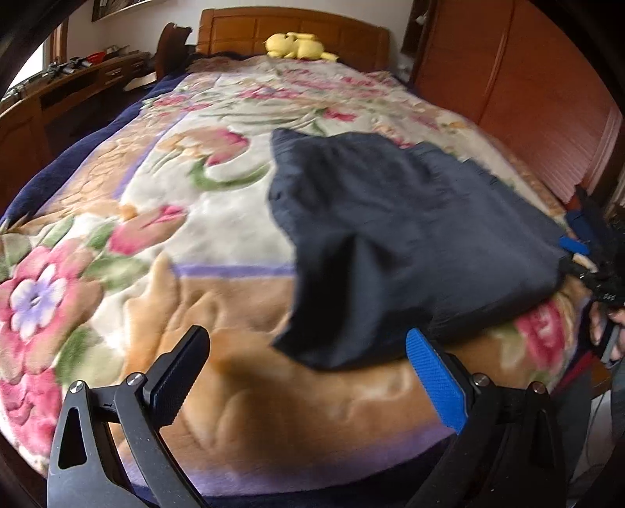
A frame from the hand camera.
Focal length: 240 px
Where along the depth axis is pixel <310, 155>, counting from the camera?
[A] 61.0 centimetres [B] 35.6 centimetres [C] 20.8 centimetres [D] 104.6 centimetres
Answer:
C
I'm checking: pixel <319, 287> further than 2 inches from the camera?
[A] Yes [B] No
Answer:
A
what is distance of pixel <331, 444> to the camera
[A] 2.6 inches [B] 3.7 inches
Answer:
B
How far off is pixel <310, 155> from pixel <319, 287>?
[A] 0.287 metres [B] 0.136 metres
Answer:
B
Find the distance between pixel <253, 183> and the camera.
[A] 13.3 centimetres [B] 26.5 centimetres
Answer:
B
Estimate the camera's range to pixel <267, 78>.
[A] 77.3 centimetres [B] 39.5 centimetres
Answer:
A
